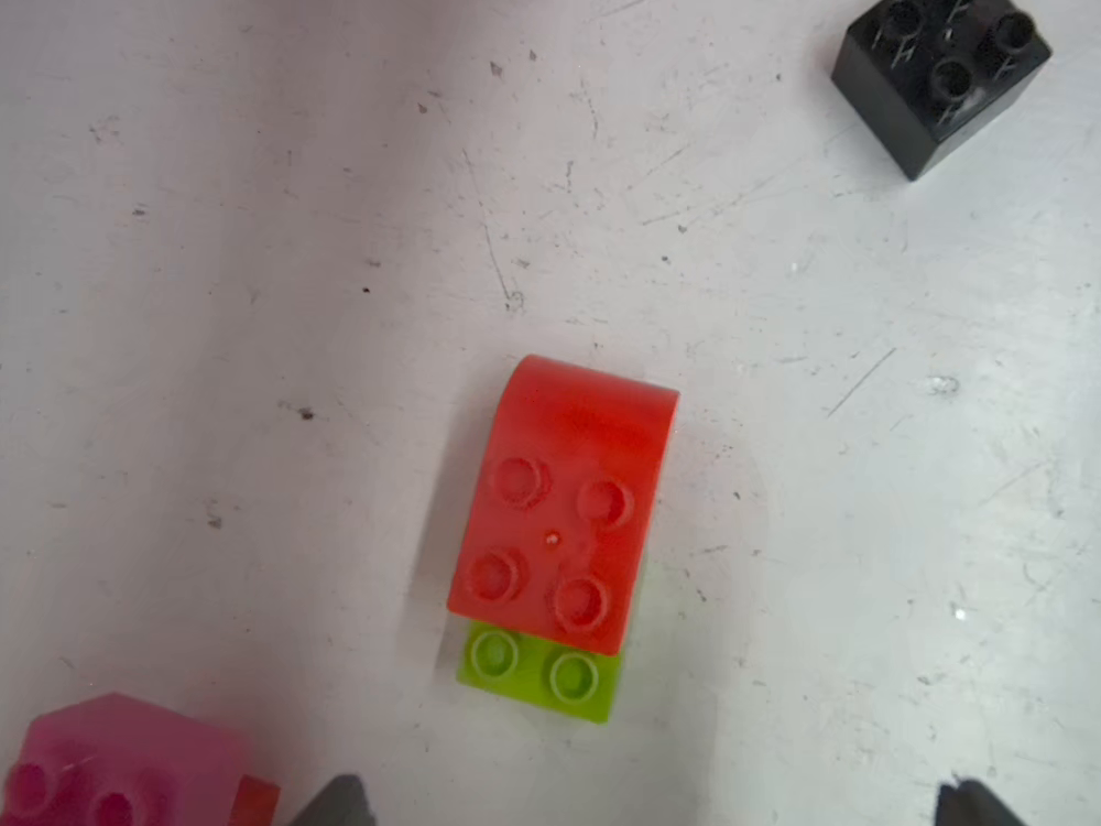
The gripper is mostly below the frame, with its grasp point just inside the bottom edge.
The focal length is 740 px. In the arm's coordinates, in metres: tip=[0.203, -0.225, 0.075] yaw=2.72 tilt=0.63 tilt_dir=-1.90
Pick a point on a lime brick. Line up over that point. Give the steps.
Lime brick: pixel (541, 676)
Going straight down, the gripper lands at: (665, 702)
Gap right in the picture ≈ -0.024 m
Gap up in the picture ≈ 0.009 m
Picture right, in the arm's axes = (cos(yaw), sin(yaw)) = (cos(2.72), sin(2.72)) = (-0.912, 0.409)
Picture up, in the arm's axes = (-sin(yaw), cos(yaw)) = (-0.409, -0.912)
Move = gap right * picture right + gap up * picture up = -0.024 * (-0.912, 0.409) + 0.009 * (-0.409, -0.912) = (0.018, -0.018) m
Goal = tip + move = (0.203, -0.225) + (0.018, -0.018) = (0.221, -0.243) m
Length of the move = sqrt(0.018^2 + (-0.018)^2) = 0.025 m
Lined up to begin with (within 0.02 m)? 0.025 >= 0.02, so no
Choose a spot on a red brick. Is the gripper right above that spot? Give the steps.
Red brick: pixel (563, 506)
Going straight down, the gripper lands at: (665, 702)
Gap right in the picture ≈ -0.017 m
Gap up in the picture ≈ 0.040 m
Picture right, in the arm's axes = (cos(yaw), sin(yaw)) = (cos(2.72), sin(2.72)) = (-0.912, 0.409)
Picture up, in the arm's axes = (-sin(yaw), cos(yaw)) = (-0.409, -0.912)
Move = gap right * picture right + gap up * picture up = -0.017 * (-0.912, 0.409) + 0.040 * (-0.409, -0.912) = (-0.001, -0.043) m
Goal = tip + move = (0.203, -0.225) + (-0.001, -0.043) = (0.202, -0.268) m
Length of the move = sqrt((-0.001)^2 + (-0.043)^2) = 0.043 m
Lined up (within 0.02 m)? 0.043 >= 0.02, so no
